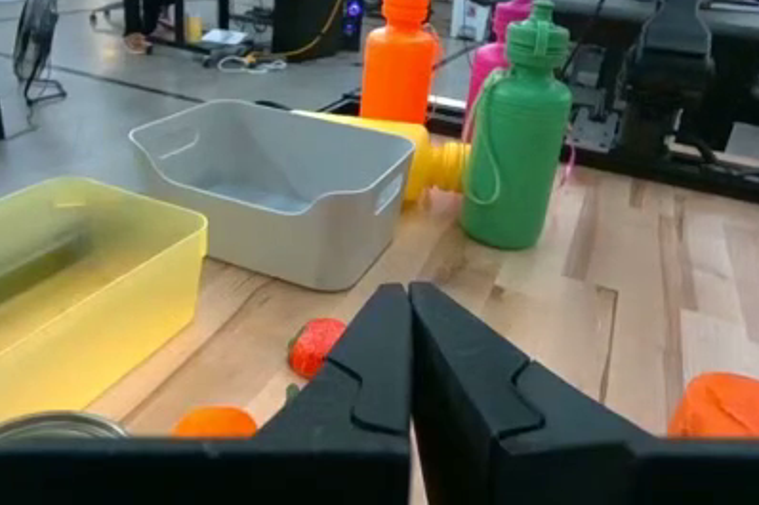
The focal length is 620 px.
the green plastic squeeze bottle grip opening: 6.9 cm
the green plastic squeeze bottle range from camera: 46.6 cm
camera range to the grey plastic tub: 55.7 cm
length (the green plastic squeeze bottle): 19.4 cm
